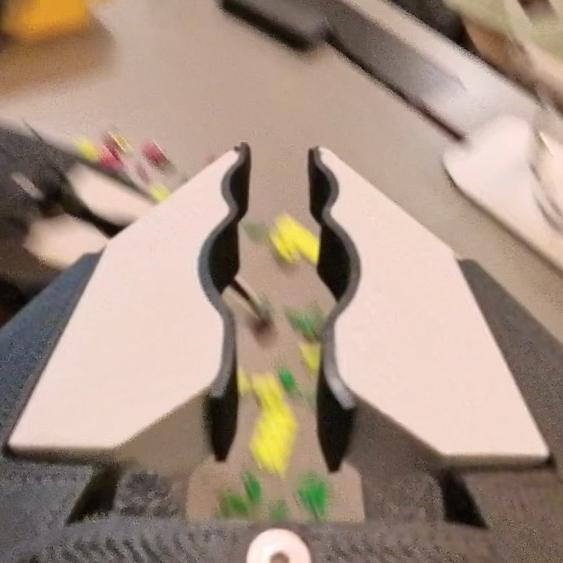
How far off is pixel x=112, y=309 from whoever took this picture? Use millimetres. Answer: 85
How far off is pixel x=69, y=493 from whoever took this picture? Use millimetres. Answer: 64
How far off is pixel x=197, y=236 from whoever took this picture? Use millimetres. Answer: 99
How far off is pixel x=540, y=274 from whoever took this picture? Use millimetres. Answer: 450
